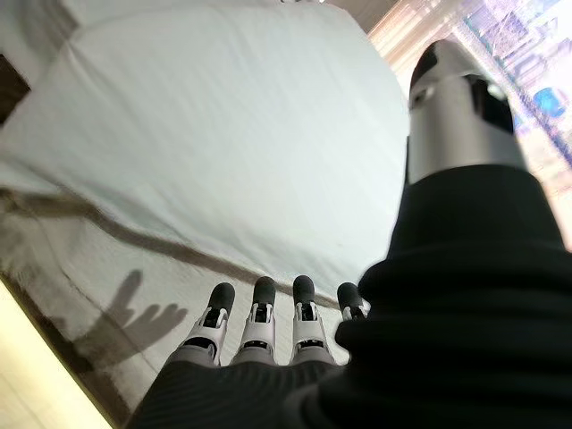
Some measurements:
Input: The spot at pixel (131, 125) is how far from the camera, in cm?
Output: 30.9 cm.
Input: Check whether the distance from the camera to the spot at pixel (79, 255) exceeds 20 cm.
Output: Yes.
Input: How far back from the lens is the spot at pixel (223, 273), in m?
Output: 0.357 m.
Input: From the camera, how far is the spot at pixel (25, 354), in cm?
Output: 40.1 cm.
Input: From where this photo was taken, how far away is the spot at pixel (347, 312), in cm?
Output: 12.6 cm.
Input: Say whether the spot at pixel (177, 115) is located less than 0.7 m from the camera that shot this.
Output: Yes.
